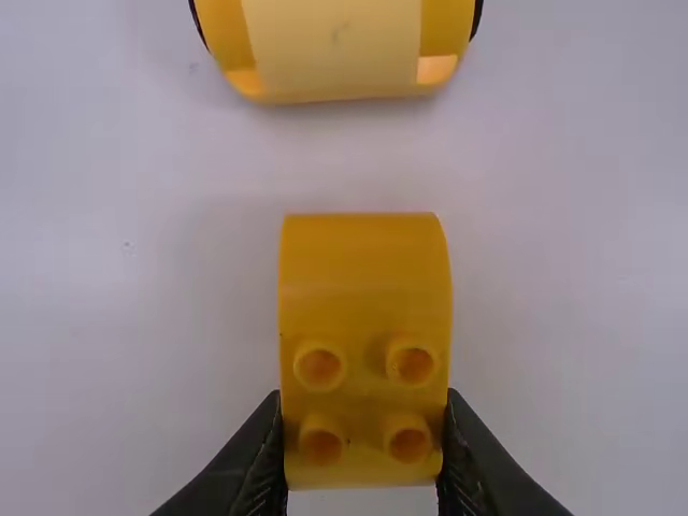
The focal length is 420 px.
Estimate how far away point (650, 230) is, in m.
0.111
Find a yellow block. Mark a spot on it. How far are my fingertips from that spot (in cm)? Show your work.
Where the fingertips would meet: at (355, 414), depth ≈ 9.5 cm
Yellow block: at (364, 278), depth ≈ 7.4 cm
Ahead = object depth - fingertip depth = 7.4 - 9.5 = -2.1 cm
Right of the fingertips ≈ 0.2 cm
Down from the fingertips ≈ -3.1 cm
Straight-line distance = sqrt(ahead^2 + right^2 + down^2) = sqrt((-2.1)^2 + 0.2^2 + (-3.1)^2) = 3.7 cm
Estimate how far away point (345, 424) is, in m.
0.079
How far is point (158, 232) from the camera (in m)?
0.117
